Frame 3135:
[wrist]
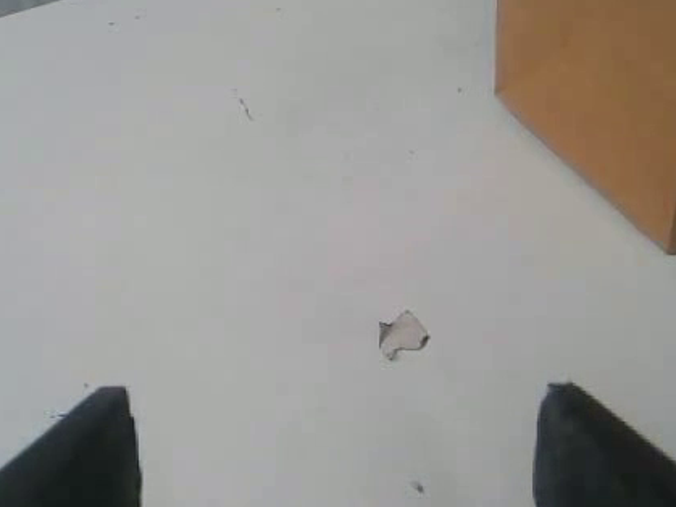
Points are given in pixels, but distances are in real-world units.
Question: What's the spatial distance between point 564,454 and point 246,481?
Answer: 19.9 cm.

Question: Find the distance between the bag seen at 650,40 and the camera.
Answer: 29.5 cm.

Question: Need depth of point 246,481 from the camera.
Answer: 28.8 cm.

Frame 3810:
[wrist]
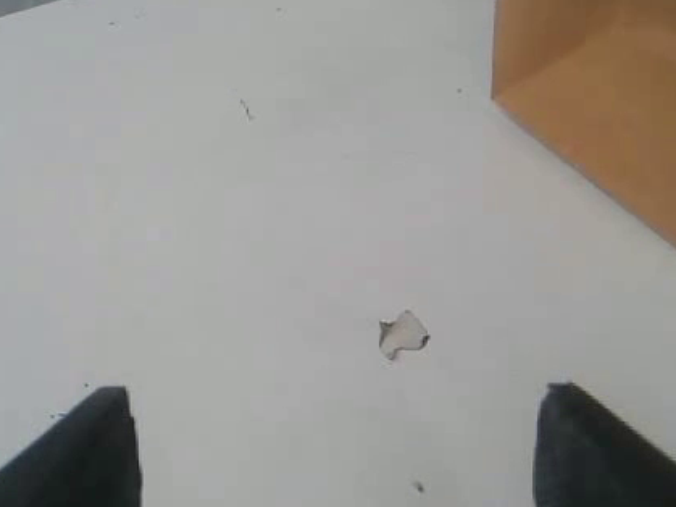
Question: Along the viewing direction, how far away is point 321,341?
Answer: 33.2 cm.

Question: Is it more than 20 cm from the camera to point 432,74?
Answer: Yes.

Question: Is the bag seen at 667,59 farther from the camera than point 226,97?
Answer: No.

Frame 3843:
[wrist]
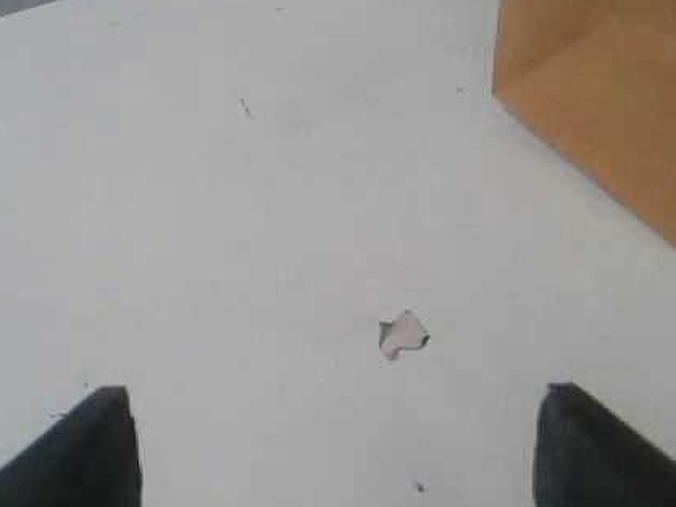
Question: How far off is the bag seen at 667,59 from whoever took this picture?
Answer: 29.0 cm.

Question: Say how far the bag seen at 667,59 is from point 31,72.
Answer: 44.6 cm.

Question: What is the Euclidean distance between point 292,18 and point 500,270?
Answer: 30.1 cm.

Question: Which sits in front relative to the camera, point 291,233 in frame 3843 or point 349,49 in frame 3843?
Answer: Point 291,233 in frame 3843.

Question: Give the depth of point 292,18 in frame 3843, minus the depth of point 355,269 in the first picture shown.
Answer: 20.6 cm.

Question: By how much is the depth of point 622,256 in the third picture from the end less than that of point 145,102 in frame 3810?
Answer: 16.8 cm.

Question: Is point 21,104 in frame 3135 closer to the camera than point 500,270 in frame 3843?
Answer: No.

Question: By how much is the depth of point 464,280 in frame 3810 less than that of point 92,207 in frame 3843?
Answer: 8.6 cm.

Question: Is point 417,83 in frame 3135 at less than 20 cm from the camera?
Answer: No.

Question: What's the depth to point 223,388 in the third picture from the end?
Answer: 32.2 cm.

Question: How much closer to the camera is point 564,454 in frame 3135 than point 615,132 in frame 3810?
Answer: 23.3 cm.

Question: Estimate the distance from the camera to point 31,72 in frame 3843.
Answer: 57.1 cm.

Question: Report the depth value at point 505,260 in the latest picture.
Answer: 35.1 cm.

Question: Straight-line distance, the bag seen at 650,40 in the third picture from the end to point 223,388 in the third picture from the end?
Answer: 21.1 cm.

